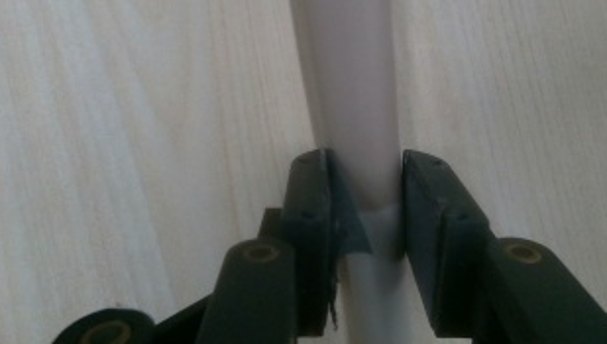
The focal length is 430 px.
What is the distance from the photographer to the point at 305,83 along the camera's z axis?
0.11 m

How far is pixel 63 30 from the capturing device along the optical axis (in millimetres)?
114

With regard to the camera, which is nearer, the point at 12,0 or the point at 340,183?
the point at 340,183

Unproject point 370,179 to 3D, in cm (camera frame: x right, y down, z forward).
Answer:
(1.4, 0.2, 9.1)

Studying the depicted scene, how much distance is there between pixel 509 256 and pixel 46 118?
0.12 meters

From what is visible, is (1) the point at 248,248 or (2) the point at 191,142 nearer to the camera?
(1) the point at 248,248

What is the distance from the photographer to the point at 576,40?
112mm

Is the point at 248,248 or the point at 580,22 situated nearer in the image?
the point at 248,248

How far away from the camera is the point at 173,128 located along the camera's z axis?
0.376 ft

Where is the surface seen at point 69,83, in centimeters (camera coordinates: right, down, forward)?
(-6.2, -2.3, 11.5)

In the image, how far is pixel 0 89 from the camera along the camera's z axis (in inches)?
4.52

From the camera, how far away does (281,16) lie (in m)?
0.11

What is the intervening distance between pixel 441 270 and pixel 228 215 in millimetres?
60

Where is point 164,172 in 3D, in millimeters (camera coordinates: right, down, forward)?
(-37, 0, 115)

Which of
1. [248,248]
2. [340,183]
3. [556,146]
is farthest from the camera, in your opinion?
[556,146]

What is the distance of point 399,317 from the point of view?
93mm

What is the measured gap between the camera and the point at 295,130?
114mm

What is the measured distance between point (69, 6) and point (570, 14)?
0.14 metres

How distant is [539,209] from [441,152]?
0.103 feet

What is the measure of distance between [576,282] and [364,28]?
0.06m

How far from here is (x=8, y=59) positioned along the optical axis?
115 mm

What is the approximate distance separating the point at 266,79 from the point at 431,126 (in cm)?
4.6

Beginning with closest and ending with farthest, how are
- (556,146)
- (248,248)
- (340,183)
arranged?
(248,248)
(340,183)
(556,146)
